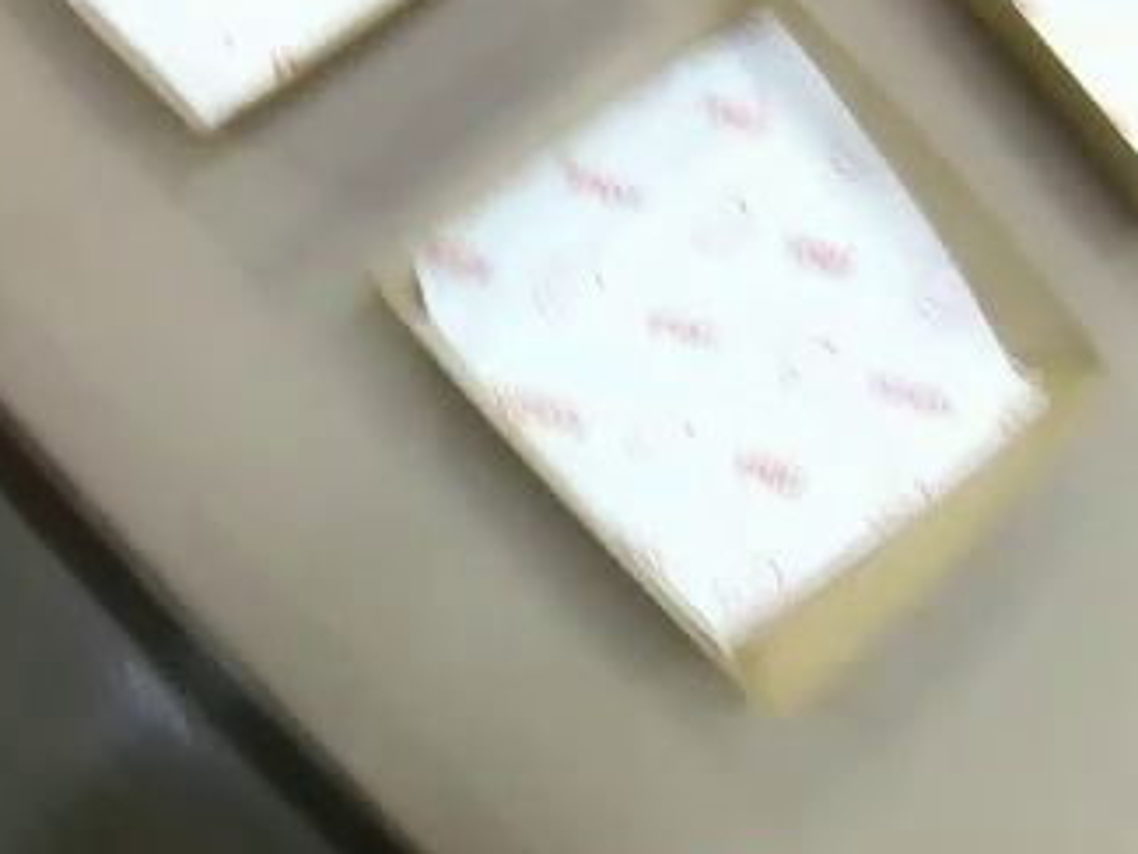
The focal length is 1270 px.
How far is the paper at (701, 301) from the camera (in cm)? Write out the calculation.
True size: about 13.2 cm
Edge pixels: (580, 135), (877, 542)
Apparent size = sqrt((877 - 580)^2 + (542 - 135)^2) = 504 px
Depth = focal length * true size / apparent size = 1270 * 13.2 / 504 = 33.3 cm
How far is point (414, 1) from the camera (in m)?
0.319
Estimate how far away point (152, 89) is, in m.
0.312
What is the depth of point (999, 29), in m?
0.317
